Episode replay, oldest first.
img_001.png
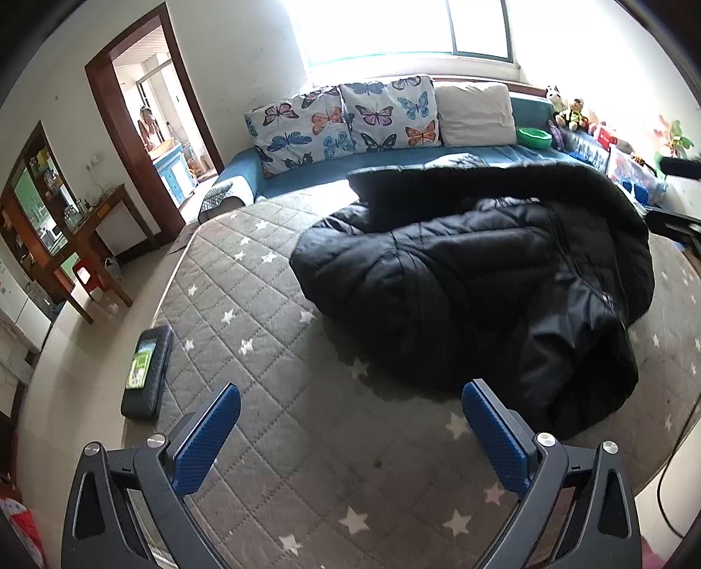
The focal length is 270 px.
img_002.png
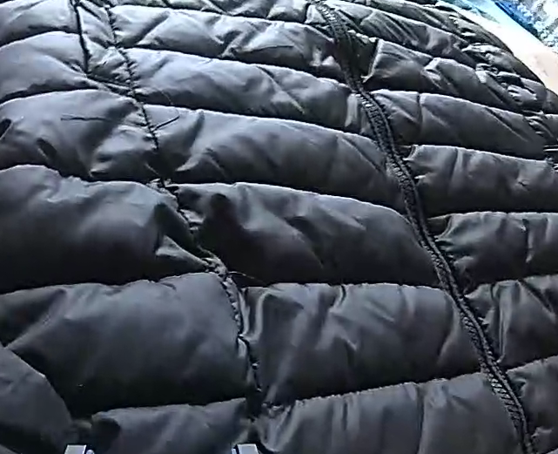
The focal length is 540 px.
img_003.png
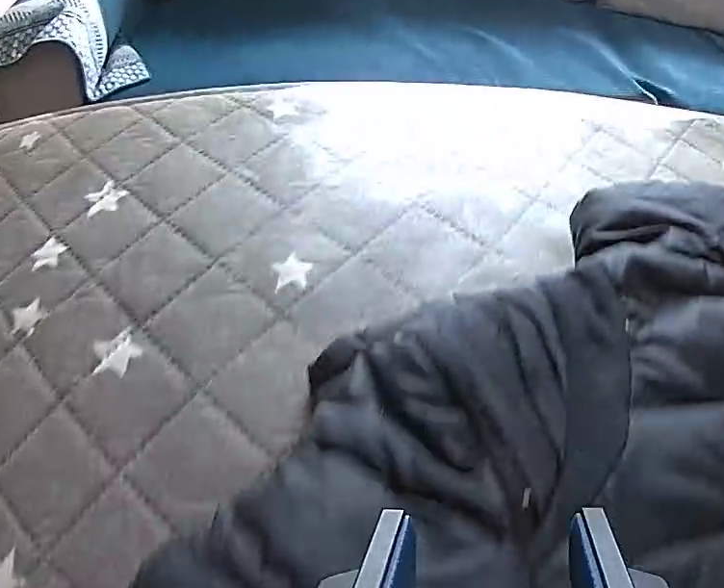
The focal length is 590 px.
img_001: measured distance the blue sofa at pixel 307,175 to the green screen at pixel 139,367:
1.22 metres
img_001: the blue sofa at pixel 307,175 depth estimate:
1.27 metres
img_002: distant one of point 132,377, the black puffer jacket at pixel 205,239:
the black puffer jacket at pixel 205,239
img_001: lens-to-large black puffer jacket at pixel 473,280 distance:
0.22 metres
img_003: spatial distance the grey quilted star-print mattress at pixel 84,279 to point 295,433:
0.20 metres
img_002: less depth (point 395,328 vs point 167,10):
point 395,328
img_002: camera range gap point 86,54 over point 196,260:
0.04 metres
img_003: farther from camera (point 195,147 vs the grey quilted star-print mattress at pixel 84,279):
point 195,147
